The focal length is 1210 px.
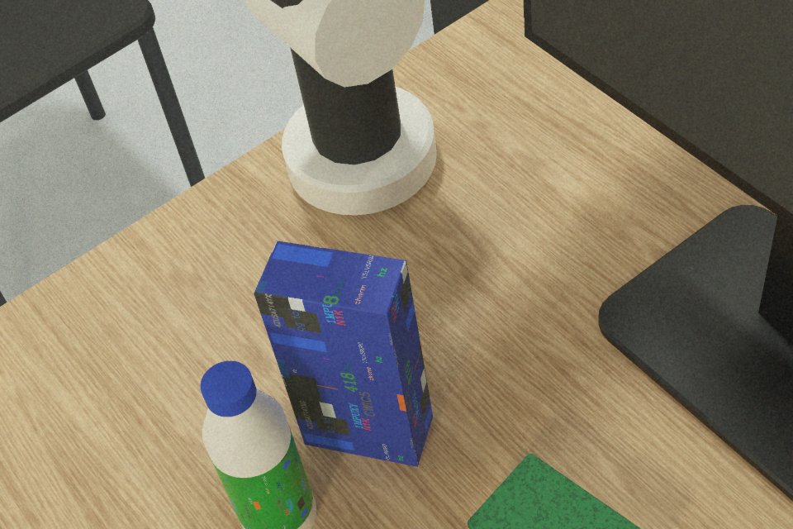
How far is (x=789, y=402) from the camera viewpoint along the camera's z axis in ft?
2.67

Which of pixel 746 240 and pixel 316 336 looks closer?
pixel 316 336

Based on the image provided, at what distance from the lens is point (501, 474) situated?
815mm

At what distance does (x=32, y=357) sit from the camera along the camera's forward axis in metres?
0.92

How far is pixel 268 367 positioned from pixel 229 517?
122 millimetres

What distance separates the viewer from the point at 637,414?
83.1 centimetres

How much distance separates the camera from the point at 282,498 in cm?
75.5

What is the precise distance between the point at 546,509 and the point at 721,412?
0.474 feet

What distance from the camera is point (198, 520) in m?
0.82

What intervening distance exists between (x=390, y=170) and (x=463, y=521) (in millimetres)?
292

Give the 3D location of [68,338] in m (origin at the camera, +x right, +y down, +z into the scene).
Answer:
(-0.251, 0.057, 0.929)

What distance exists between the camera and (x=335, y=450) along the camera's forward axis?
0.84 m

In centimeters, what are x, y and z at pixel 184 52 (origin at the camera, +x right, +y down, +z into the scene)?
(-42.0, -42.0, 240.3)

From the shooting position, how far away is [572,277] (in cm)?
91.1

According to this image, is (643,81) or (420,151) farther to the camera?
(420,151)

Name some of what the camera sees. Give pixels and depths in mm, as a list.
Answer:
- bottle (254, 451): 710 mm

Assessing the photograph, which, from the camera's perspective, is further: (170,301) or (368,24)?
(170,301)

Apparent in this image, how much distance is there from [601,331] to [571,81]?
26.7 cm
